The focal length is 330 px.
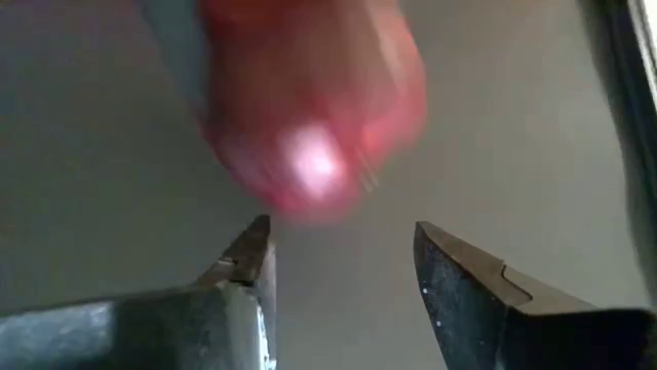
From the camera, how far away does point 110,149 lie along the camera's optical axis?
0.17 meters

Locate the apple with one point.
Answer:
(307, 103)

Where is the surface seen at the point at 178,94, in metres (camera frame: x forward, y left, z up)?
(0.189, 0.084, 0.051)

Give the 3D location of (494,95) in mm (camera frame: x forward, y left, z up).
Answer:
(244, -123, 66)

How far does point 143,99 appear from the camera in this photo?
0.18 m

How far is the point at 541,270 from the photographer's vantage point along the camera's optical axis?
0.23 metres

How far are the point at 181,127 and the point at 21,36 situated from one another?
0.305ft

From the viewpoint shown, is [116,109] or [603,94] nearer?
[116,109]

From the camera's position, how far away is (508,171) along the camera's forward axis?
0.23 m

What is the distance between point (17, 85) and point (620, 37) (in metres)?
0.43

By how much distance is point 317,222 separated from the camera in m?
0.19

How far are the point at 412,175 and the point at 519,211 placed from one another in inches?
3.30

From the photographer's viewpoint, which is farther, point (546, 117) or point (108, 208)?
point (546, 117)

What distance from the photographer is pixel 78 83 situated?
17.7 cm

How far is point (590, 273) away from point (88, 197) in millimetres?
320

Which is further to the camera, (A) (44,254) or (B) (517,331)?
(A) (44,254)

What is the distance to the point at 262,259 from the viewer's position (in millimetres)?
73

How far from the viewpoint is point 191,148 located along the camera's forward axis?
7.29 inches
